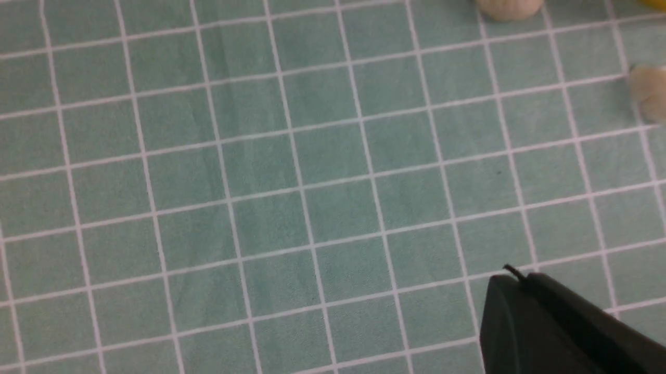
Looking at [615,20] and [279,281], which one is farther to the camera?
[615,20]

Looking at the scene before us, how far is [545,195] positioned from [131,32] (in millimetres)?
296

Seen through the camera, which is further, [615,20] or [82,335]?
[615,20]

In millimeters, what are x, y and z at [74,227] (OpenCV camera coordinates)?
(-167, 22, 302)

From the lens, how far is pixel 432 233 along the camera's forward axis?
1.031 ft

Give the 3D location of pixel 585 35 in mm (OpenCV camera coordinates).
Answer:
(174, -111, 330)

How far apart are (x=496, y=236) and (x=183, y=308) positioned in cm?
21.2

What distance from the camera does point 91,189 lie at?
0.996 ft

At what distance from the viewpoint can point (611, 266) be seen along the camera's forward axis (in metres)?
0.321

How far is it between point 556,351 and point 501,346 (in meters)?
0.015

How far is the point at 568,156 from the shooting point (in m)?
0.323

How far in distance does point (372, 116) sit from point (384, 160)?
0.102 feet

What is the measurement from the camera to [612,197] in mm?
323

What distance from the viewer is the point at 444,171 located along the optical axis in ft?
1.040

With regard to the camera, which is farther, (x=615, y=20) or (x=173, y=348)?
(x=615, y=20)

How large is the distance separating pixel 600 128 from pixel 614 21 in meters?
0.078

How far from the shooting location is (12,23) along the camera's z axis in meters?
0.306

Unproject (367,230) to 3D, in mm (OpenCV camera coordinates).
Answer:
(21, 25, 312)

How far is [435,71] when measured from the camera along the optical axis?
32.1 centimetres

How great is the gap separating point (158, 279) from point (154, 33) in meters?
0.161

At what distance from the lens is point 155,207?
305mm
